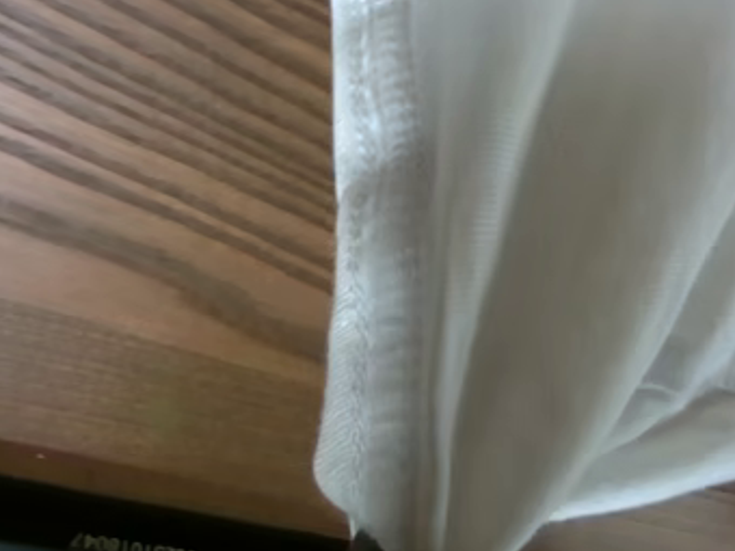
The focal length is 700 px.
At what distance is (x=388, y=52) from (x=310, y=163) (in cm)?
3.9

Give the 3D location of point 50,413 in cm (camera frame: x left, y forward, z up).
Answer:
(10.7, 24.6, -4.7)

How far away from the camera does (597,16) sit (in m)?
0.180

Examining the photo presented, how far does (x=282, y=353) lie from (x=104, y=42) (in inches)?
4.28

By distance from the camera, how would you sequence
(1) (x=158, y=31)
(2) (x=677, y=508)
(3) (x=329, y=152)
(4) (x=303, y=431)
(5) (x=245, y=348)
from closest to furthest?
(1) (x=158, y=31)
(3) (x=329, y=152)
(5) (x=245, y=348)
(4) (x=303, y=431)
(2) (x=677, y=508)

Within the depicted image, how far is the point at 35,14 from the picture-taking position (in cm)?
17.0

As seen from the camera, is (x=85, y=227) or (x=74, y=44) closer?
(x=74, y=44)

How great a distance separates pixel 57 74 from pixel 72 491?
0.162 m

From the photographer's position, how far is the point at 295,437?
0.263 m

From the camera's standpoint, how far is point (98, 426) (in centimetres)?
25.1

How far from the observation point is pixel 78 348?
0.230 meters

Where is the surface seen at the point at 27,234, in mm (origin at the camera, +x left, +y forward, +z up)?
(95, 204, 11)

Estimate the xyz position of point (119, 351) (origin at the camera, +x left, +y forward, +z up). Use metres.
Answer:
(0.079, 0.231, -0.024)

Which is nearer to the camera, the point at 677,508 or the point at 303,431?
the point at 303,431

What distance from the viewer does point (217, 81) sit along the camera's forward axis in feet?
0.597

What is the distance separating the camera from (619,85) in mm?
189

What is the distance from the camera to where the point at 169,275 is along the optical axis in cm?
21.6

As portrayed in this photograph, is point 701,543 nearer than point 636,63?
No

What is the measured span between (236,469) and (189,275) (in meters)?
0.092

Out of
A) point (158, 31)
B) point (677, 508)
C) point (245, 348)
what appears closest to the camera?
point (158, 31)

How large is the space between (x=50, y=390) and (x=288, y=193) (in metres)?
0.109

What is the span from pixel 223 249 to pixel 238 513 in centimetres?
12.8

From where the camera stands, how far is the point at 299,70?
18.2 cm
